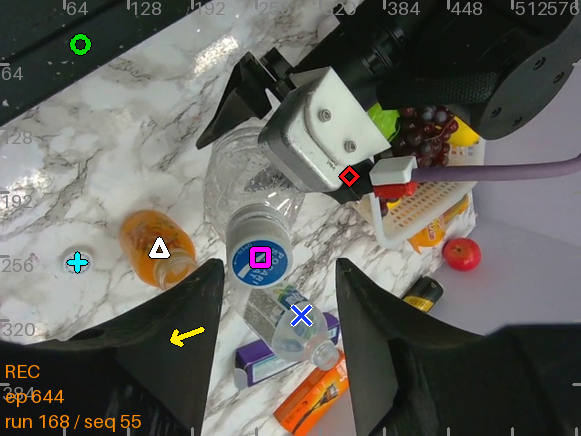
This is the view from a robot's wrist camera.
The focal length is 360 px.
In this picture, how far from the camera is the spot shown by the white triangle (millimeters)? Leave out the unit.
339
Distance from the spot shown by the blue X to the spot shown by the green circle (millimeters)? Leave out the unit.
347
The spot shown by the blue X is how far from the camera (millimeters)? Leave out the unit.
398
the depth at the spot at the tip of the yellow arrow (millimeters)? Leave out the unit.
88
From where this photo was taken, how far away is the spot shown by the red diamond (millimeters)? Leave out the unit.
180
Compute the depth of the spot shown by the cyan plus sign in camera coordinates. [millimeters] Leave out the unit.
370
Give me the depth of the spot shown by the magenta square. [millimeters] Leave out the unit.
158
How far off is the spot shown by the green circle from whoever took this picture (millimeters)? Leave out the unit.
326
